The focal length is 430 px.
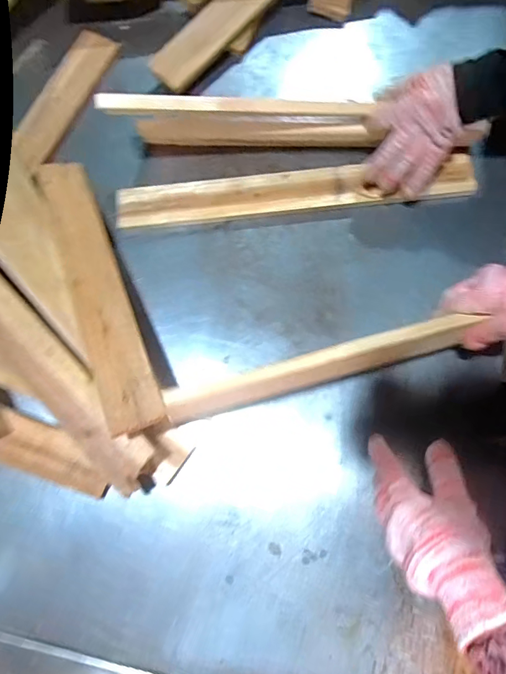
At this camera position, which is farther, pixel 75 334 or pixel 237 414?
pixel 237 414

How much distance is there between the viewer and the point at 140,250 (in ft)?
1.963

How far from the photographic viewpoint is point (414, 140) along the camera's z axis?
0.520m

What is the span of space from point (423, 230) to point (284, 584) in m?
0.490

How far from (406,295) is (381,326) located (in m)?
0.055

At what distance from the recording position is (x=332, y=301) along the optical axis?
0.578 meters

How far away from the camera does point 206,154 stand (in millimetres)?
628

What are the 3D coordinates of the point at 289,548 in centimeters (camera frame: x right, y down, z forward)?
(4.3, 25.0, 50.5)

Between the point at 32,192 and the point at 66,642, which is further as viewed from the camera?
the point at 32,192

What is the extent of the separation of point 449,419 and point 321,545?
21.1 centimetres

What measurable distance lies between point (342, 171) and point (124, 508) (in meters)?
0.526

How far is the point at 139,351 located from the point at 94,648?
34.6cm

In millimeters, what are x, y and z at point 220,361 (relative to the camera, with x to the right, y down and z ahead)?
(-43, 31, 558)

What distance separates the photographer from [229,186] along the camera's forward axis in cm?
59.8

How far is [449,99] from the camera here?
0.493 m

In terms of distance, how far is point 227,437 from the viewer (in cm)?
54.3

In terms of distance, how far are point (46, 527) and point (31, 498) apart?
41mm

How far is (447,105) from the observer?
1.625ft

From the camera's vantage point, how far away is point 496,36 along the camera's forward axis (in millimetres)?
668

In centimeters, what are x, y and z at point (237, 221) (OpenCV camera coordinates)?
(-2.1, -16.2, 60.0)

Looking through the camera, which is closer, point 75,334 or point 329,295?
point 75,334
